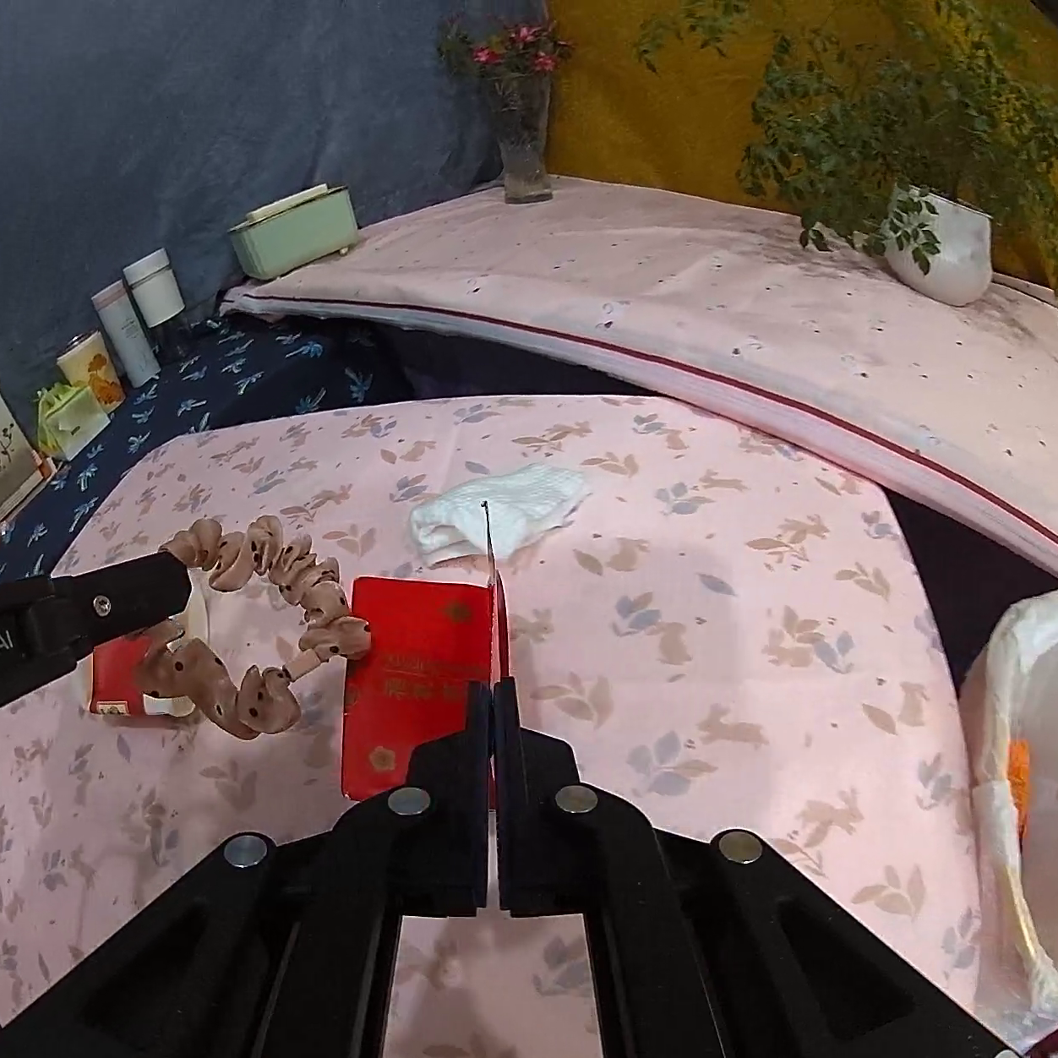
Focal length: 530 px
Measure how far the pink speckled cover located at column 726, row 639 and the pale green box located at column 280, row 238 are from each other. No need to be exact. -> 805 millimetres
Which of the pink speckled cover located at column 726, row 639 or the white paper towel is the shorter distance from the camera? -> the pink speckled cover
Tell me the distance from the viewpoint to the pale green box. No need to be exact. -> 638 millimetres
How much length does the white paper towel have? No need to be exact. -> 101 millimetres
